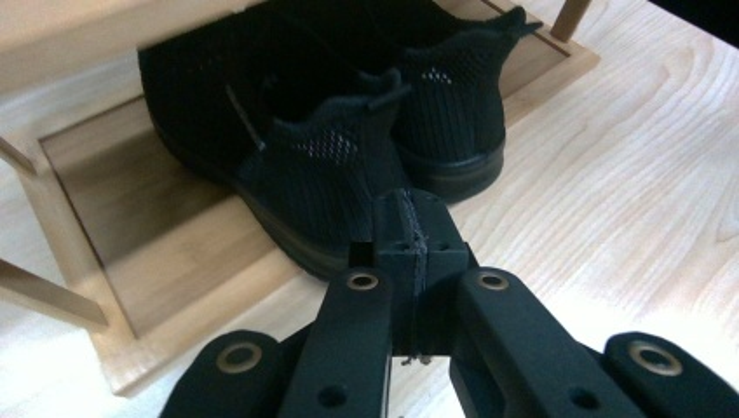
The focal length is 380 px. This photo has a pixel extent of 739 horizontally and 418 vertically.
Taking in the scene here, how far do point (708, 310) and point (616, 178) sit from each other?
109 mm

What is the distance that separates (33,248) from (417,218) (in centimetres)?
28.0

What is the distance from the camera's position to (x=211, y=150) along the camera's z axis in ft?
0.724

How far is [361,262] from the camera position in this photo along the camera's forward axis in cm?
9.1

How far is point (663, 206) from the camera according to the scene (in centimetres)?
28.8

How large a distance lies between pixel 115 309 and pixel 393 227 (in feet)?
0.698

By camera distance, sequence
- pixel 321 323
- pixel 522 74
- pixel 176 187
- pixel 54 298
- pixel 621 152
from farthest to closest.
1. pixel 522 74
2. pixel 621 152
3. pixel 176 187
4. pixel 54 298
5. pixel 321 323

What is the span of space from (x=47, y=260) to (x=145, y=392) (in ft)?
0.374

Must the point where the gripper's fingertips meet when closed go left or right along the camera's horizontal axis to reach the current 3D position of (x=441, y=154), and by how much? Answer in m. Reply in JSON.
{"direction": "right", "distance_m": 0.035}

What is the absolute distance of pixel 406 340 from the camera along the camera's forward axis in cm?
8.3

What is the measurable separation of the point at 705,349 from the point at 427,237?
0.262 meters

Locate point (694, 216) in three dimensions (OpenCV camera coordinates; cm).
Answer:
(24.8, 0.6, 28.4)

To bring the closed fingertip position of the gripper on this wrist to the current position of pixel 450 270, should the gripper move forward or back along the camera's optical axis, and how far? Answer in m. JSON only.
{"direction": "back", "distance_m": 0.033}

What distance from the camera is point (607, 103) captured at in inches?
13.53

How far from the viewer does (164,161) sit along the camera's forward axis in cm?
28.2

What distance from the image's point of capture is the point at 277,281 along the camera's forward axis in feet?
0.785

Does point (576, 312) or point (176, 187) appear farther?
point (176, 187)

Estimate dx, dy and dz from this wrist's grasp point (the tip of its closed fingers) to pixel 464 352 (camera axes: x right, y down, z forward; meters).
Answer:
(0.009, 0.023, -0.035)

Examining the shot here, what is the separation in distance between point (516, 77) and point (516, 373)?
1.147ft

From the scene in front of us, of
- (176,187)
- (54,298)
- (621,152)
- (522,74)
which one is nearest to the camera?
(54,298)

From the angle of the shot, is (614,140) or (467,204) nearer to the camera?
(467,204)

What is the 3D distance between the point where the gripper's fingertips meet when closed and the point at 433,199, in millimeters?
13

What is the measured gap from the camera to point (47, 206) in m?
0.256

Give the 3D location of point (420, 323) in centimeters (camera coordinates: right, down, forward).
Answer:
(1.2, 2.5, 8.2)

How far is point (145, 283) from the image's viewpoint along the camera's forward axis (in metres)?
0.235

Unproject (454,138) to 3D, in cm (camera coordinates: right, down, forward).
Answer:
(5.2, -4.2, 22.6)

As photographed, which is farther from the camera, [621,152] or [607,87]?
[607,87]
